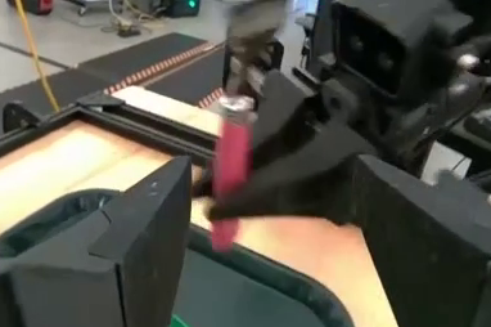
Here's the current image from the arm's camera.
How far forward must the end effector still travel before its fingertips draw level with the tray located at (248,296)? (Unit: cm) Answer: 23.8 centimetres
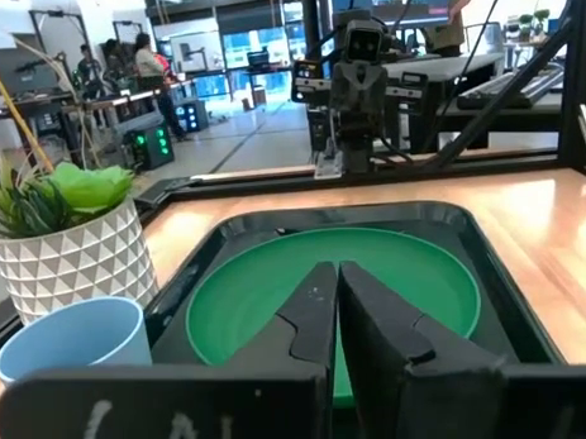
How far forward must the end effector still travel before its fingertips draw level with the cup? (Unit: cm) Answer: 13.3 centimetres
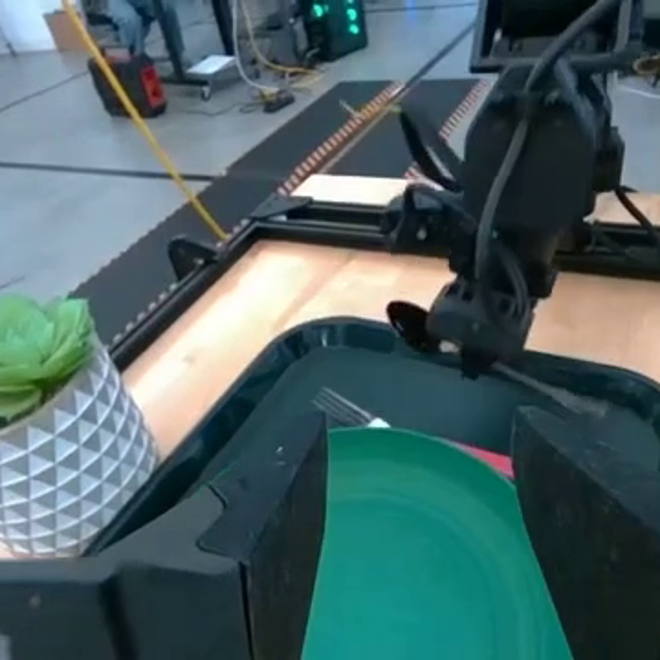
How far forward must the end effector still travel before its fingertips draw level with the plate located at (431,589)? (Unit: cm) Answer: 18.9 centimetres
